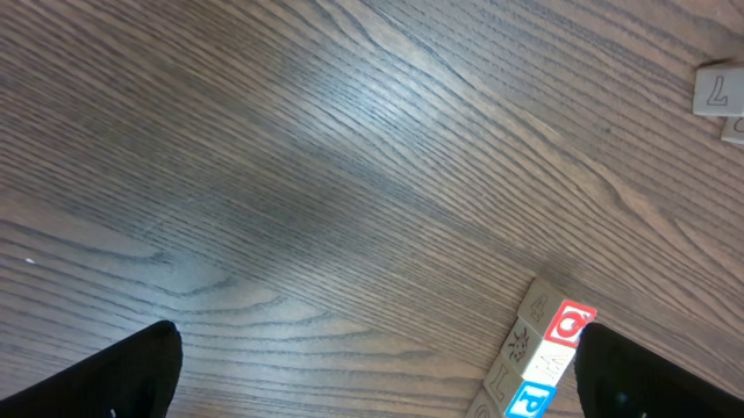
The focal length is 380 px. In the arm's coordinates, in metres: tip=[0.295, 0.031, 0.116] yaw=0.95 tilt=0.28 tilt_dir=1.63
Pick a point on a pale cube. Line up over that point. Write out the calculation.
Pale cube: at (720, 89)
Spot straight below the gripper: (323, 208)
Error right in the image ≈ 0.241 m
Error up in the image ≈ 0.069 m
Image right, in the arm's axes = (cos(yaw), sin(yaw)) = (cos(0.95), sin(0.95)) = (0.582, 0.813)
Image up, in the arm's axes = (-sin(yaw), cos(yaw)) = (-0.813, 0.582)
Move = error right × image right + error up × image up = 0.241 × (0.582, 0.813) + 0.069 × (-0.813, 0.582) = (0.084, 0.236) m
Target = tip + move = (0.295, 0.031) + (0.084, 0.236) = (0.379, 0.267) m
Length of the move = √(0.084² + 0.236²) = 0.251 m
Already lined up (within 0.02 m)? 0.251 ≥ 0.02, so no
